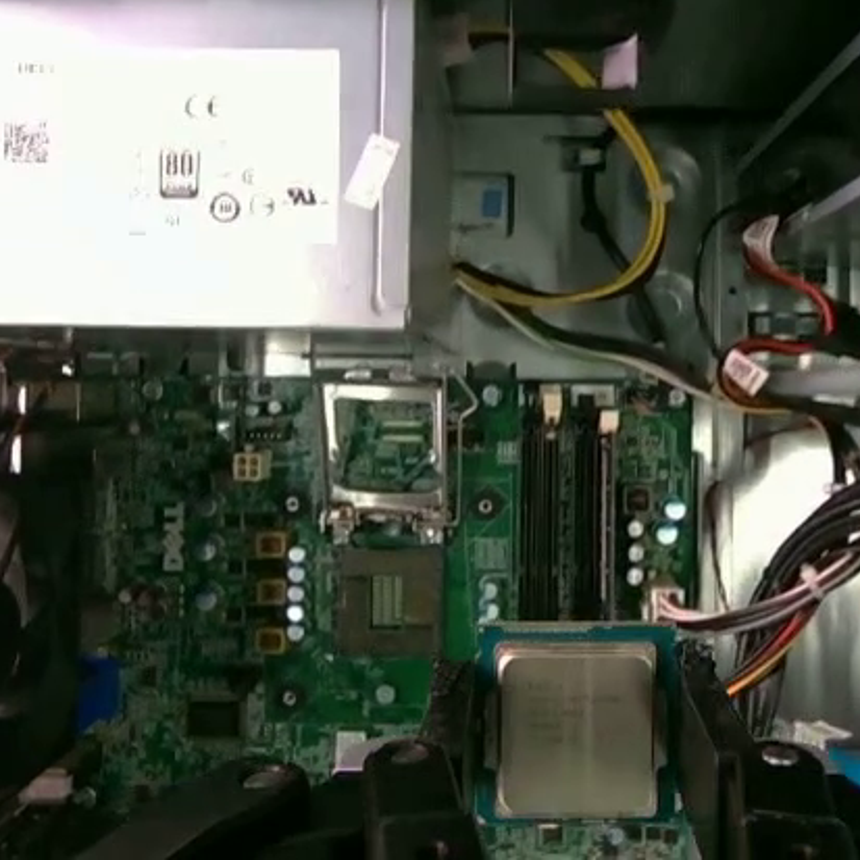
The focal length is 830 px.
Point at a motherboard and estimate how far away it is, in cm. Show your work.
Pixel: (305, 538)
Edge pixels: (96, 597), (694, 577)
Apparent size = √((694 - 96)² + (597 - 577)²) = 598 px
Real size ≈ 23.2 cm
Distance = focal length × real size / apparent size = 830 × 23.2 / 598 = 32.2 cm
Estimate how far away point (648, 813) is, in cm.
14.9
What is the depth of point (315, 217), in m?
0.181
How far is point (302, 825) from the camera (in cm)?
9.7
